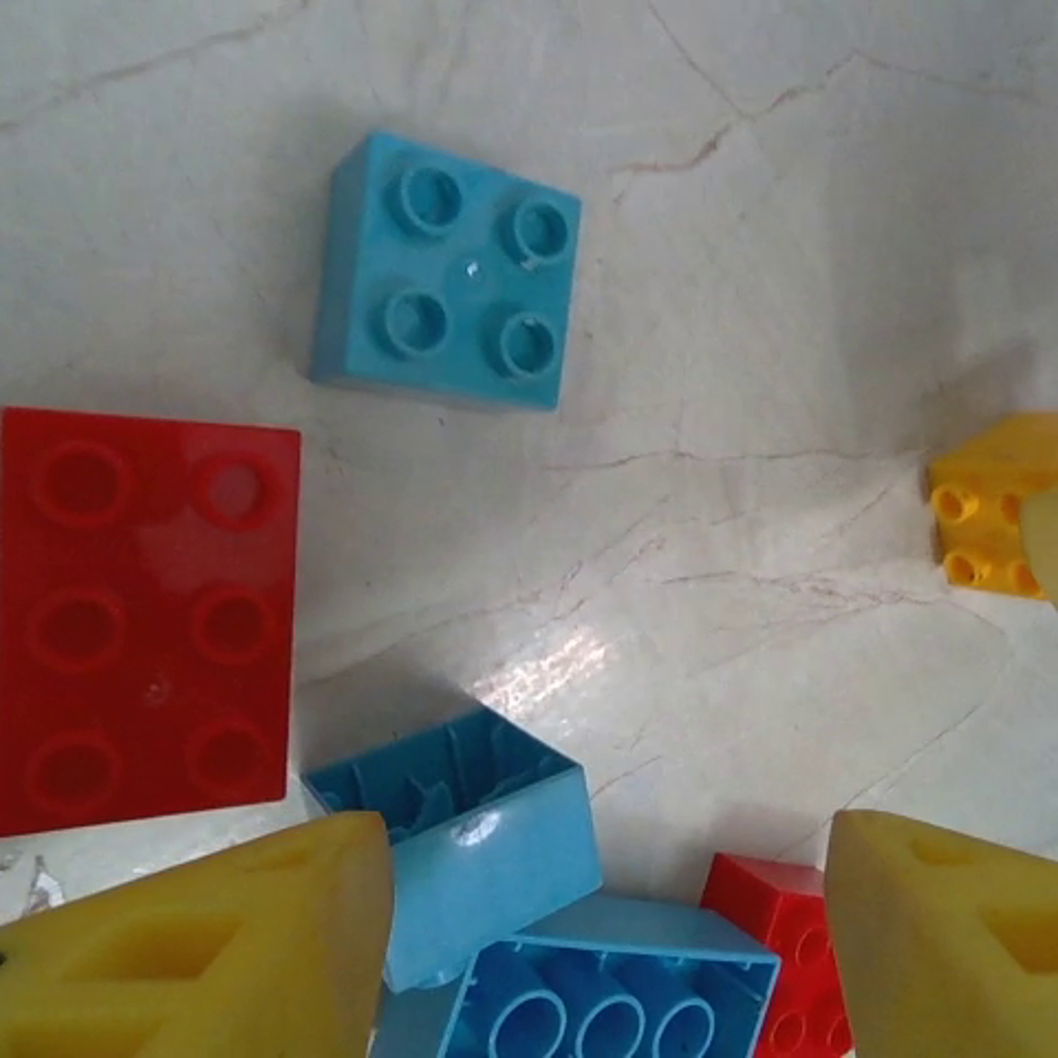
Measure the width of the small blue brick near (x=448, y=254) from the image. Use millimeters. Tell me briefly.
Measured across, the small blue brick near (x=448, y=254) comes to 34 mm.
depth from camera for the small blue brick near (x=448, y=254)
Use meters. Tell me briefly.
The small blue brick near (x=448, y=254) sits 0.115 m from the camera.
